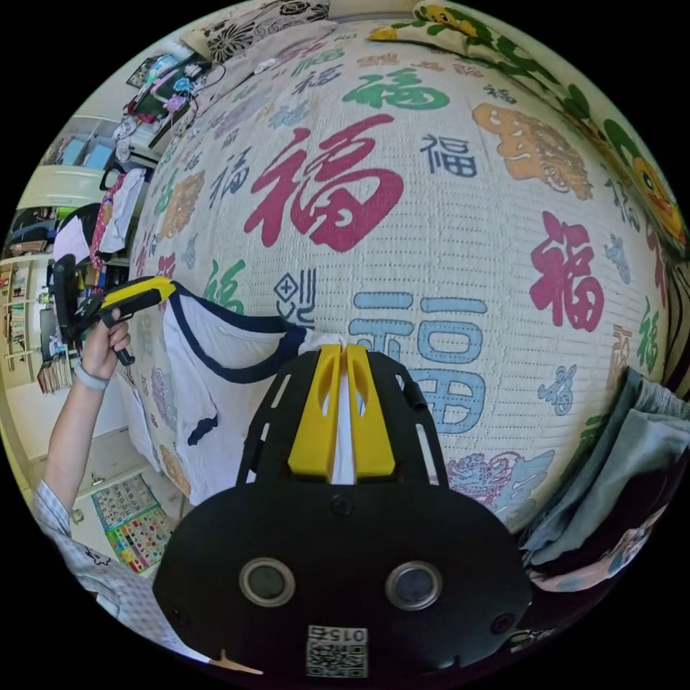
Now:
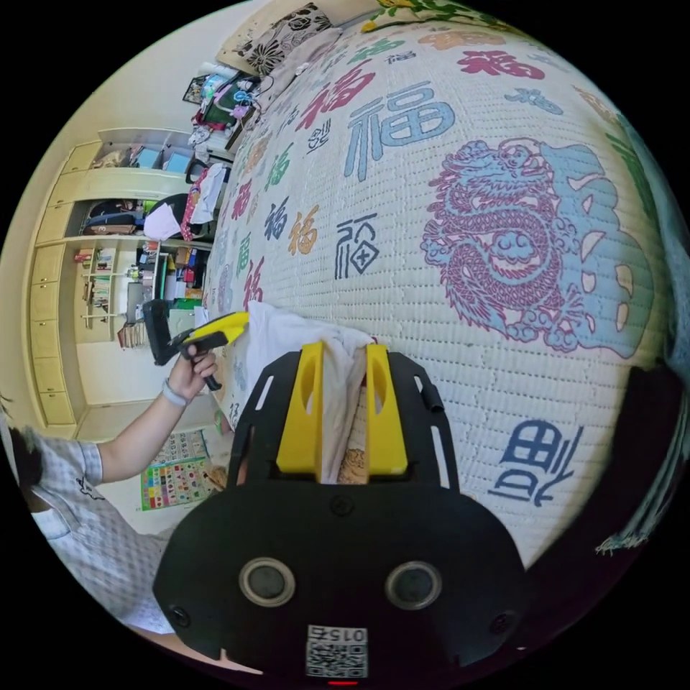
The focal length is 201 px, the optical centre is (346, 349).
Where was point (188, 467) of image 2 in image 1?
[145, 520]
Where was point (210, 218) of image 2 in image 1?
[122, 245]
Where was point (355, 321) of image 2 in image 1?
hidden
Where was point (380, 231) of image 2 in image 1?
hidden
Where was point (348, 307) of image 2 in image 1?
hidden
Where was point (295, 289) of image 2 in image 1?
hidden
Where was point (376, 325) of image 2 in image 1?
hidden
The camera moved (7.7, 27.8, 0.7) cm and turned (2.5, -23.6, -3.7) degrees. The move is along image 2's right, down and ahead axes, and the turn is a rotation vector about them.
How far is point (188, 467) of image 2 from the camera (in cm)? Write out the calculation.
In image 1: (145, 520)
Lens distortion: too large to triangulate
Estimated depth ≈ 118.8 cm
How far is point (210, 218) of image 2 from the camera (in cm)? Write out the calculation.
In image 1: (122, 245)
Lens distortion: too large to triangulate
Estimated depth ≈ 94.2 cm
